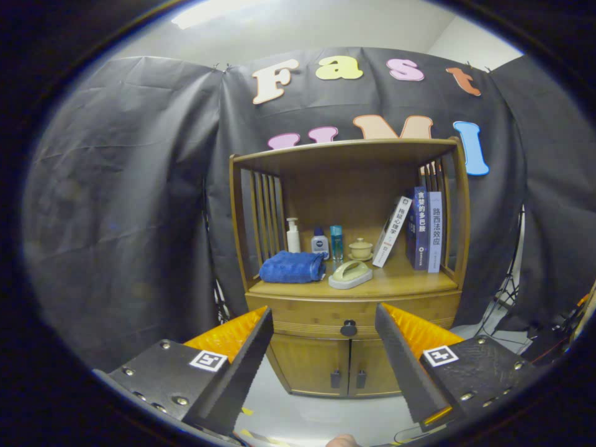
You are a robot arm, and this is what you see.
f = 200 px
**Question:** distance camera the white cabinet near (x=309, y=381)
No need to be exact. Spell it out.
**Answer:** not visible

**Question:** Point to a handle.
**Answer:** (x=350, y=273)

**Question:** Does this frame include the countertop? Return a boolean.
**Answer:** true

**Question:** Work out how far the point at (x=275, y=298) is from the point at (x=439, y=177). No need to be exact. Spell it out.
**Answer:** fifty-seven centimetres

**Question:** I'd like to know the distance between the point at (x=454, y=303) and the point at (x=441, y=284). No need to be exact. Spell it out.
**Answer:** seven centimetres

